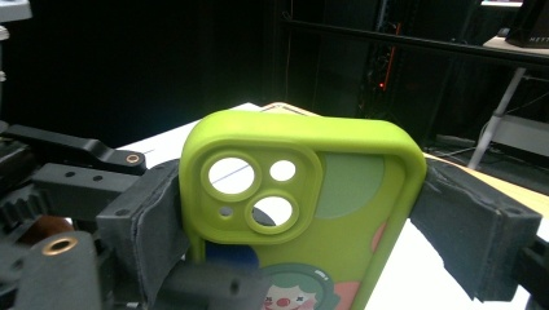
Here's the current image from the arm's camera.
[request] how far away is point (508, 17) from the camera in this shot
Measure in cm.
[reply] 123.5 centimeters
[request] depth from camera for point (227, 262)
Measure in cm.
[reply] 9.4 centimeters
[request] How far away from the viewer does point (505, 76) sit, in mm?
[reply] 1554 millimeters
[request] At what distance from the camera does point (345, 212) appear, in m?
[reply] 0.086 meters
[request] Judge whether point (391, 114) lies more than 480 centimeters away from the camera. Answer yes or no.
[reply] no
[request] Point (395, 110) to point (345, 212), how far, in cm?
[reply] 199.1 centimeters
